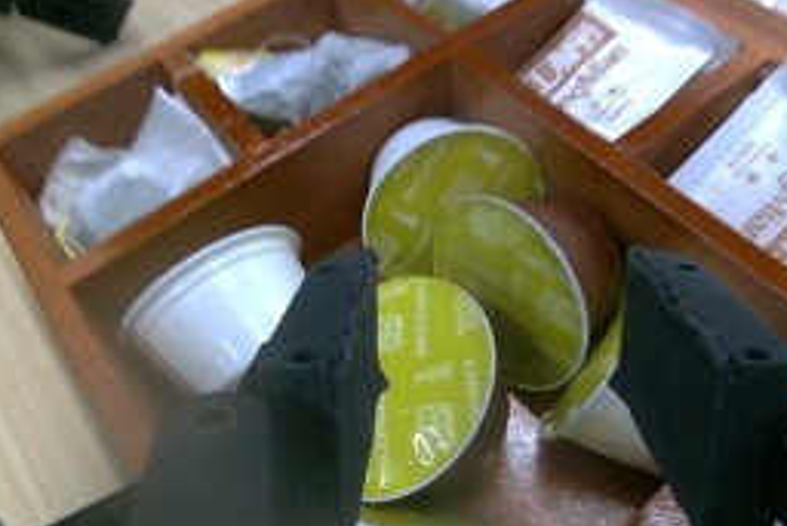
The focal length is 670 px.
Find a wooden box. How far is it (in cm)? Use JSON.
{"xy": [573, 502], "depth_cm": 17.0}
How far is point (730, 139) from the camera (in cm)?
17.6
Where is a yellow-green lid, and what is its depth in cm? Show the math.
Pixel: (435, 330)
Endpoints: (427, 483), (442, 280)
Apparent span = sqrt((442 - 427)^2 + (483 - 280)^2) = 204 px
Physical span ≈ 4.7 cm
Depth = focal length * physical span / apparent span = 670 * 4.7 / 204 = 15.4 cm
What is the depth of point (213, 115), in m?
0.189
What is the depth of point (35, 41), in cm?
30.0
